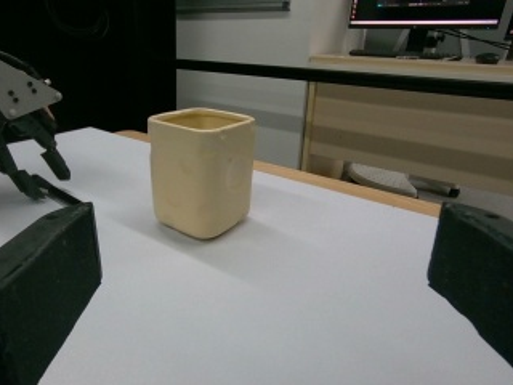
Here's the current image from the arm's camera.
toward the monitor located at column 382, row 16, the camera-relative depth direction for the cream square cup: farther
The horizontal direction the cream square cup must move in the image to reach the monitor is right.
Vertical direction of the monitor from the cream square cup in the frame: up
